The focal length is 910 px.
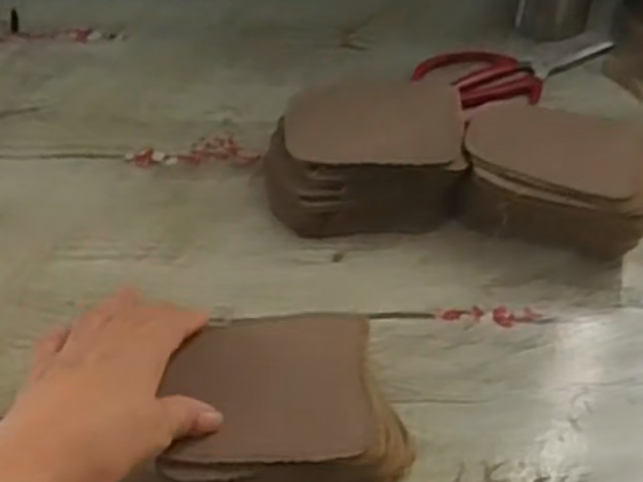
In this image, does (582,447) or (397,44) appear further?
(397,44)

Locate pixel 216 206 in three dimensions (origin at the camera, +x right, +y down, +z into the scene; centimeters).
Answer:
(-7.6, -2.5, 66.4)

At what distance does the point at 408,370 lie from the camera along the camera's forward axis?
1.859 feet

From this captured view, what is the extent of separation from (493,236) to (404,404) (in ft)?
0.54

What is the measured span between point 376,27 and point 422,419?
0.42 m

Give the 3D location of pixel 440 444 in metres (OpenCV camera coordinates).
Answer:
(0.069, 0.119, 0.529)

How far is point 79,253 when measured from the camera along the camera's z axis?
0.62 meters

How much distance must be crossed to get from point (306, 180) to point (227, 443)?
8.79 inches

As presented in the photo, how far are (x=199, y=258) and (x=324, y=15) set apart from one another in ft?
1.07

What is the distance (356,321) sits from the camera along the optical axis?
0.51 meters

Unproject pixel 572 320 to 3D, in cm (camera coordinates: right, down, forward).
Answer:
(16.5, 5.2, 59.9)

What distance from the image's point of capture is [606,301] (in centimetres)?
61.2

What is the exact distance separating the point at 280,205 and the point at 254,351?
0.551 ft

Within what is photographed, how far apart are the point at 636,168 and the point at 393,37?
27.8 centimetres

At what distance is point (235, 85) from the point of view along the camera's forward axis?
0.77 metres

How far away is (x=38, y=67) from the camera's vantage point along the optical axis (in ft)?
2.56

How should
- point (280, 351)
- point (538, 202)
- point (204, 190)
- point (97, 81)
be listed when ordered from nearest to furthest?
1. point (280, 351)
2. point (538, 202)
3. point (204, 190)
4. point (97, 81)

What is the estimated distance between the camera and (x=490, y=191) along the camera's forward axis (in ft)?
2.03

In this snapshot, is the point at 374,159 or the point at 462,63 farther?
the point at 462,63

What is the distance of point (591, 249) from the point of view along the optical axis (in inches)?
25.15

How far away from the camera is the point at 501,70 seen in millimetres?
792

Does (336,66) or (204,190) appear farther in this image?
(336,66)

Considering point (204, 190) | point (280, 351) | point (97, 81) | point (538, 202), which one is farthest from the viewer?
point (97, 81)
